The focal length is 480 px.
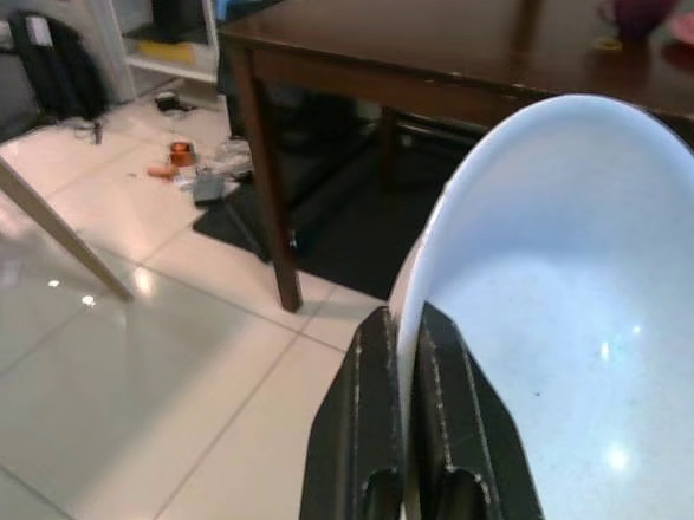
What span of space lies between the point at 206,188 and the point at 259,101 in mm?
710

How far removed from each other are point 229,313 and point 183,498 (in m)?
0.424

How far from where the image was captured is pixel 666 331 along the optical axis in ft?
0.466

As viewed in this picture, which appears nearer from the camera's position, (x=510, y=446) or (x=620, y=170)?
(x=510, y=446)

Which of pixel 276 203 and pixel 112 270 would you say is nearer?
pixel 276 203

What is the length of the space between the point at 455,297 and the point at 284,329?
1025 millimetres

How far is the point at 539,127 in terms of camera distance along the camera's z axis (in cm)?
11.3

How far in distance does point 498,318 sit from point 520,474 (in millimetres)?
74

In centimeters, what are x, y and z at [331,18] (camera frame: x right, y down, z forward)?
(-2.7, -42.0, 83.5)

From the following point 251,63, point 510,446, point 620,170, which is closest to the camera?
point 510,446

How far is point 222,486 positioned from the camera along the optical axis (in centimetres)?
88.2

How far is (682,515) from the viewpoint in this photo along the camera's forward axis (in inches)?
4.99

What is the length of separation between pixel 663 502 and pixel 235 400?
37.58 inches

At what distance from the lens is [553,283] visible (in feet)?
0.474

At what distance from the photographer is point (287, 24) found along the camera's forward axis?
0.822 metres

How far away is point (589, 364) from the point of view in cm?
14.3

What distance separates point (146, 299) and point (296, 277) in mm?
411

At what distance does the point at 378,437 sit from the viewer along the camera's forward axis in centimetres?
6.6

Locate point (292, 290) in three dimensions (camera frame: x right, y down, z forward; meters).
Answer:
(-0.124, 0.068, 1.115)

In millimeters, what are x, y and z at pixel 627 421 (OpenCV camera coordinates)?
(82, 47, 139)

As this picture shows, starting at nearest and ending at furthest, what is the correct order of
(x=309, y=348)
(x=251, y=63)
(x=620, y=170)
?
(x=620, y=170) → (x=251, y=63) → (x=309, y=348)

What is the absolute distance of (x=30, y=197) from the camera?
0.962m
